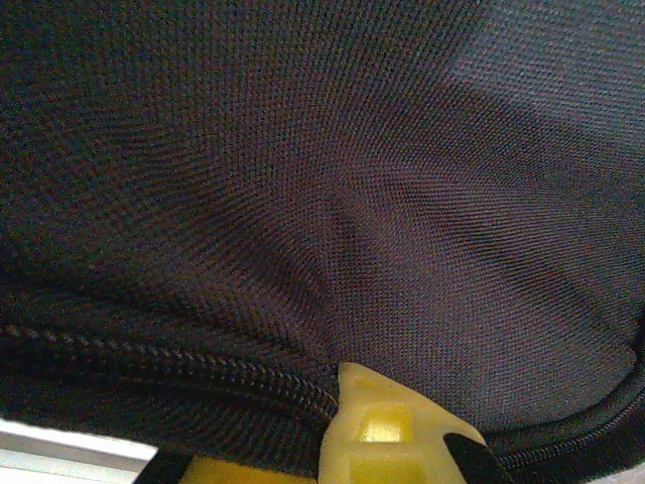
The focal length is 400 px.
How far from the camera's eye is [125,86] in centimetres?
8.3

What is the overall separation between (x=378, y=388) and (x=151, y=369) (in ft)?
0.142

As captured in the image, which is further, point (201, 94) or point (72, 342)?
point (201, 94)

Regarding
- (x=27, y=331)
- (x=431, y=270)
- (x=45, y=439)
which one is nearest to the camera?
(x=27, y=331)

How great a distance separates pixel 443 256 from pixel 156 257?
7.7cm

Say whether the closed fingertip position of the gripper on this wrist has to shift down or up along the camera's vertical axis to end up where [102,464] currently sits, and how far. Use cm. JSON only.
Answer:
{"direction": "down", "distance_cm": 7.4}

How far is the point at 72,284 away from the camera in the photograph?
63 mm

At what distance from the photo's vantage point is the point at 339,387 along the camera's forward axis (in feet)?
0.267

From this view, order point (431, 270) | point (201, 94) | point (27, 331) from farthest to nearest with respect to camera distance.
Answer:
1. point (431, 270)
2. point (201, 94)
3. point (27, 331)

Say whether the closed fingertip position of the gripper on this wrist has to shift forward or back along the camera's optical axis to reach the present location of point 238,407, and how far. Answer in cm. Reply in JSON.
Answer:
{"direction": "back", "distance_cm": 2.5}

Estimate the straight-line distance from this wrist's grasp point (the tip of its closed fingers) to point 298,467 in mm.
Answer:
37

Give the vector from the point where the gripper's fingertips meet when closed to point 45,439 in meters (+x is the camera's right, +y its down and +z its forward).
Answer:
(-0.126, 0.056, 0.087)

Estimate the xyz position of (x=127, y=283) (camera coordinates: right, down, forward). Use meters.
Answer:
(-0.032, 0.007, 0.067)

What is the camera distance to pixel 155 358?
6.2 centimetres

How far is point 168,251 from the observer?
7.5 cm

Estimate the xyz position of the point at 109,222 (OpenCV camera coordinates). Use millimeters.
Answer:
(-37, -4, 71)

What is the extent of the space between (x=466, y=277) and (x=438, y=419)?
0.056 m

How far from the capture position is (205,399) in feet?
0.217

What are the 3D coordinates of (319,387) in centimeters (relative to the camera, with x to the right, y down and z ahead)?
(0.0, 2.8, 7.6)

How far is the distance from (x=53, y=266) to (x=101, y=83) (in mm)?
41

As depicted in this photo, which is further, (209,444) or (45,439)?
(45,439)

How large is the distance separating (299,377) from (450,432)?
0.028 m

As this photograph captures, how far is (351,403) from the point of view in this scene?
2.93 inches

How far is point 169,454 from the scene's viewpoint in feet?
0.199

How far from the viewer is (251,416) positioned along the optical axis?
0.069 metres

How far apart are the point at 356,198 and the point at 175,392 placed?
0.214 ft

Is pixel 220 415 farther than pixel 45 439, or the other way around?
pixel 45 439
